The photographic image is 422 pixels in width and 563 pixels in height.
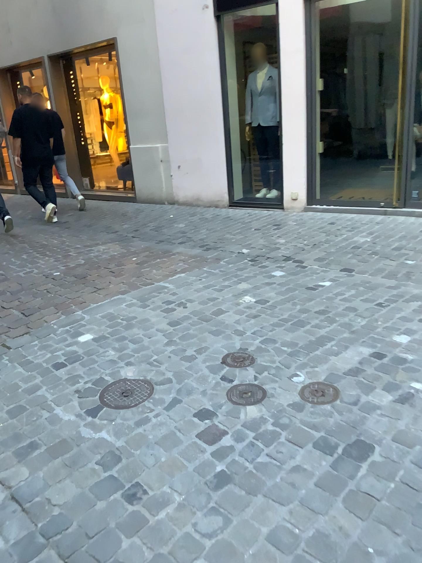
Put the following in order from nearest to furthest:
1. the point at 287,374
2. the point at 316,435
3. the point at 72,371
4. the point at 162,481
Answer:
1. the point at 162,481
2. the point at 316,435
3. the point at 287,374
4. the point at 72,371

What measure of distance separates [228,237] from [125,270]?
1.33 metres

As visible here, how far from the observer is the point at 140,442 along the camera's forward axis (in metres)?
1.87

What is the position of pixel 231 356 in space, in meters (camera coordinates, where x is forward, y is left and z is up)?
(2.45, -0.11, -0.42)

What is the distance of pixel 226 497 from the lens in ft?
5.15

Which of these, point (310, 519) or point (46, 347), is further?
point (46, 347)

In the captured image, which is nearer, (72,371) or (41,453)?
(41,453)

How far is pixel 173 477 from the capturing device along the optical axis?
5.49 feet

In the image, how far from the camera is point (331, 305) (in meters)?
2.99

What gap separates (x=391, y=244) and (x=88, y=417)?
127 inches

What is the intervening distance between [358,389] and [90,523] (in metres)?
1.22

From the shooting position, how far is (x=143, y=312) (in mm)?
3109

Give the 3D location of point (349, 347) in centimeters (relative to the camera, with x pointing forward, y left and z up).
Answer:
(244, -73, -38)

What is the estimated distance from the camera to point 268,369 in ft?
7.54

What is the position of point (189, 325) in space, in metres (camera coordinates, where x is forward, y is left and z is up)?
(2.86, 0.13, -0.31)

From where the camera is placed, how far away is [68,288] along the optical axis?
145 inches

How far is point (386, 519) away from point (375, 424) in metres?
0.45

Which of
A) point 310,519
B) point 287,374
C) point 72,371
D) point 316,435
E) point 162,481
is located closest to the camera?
point 310,519

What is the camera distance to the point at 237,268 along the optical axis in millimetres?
3871

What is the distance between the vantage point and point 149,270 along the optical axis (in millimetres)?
3955

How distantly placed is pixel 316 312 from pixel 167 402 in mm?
1219

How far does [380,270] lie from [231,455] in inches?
91.8

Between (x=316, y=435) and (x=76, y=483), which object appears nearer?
(x=76, y=483)
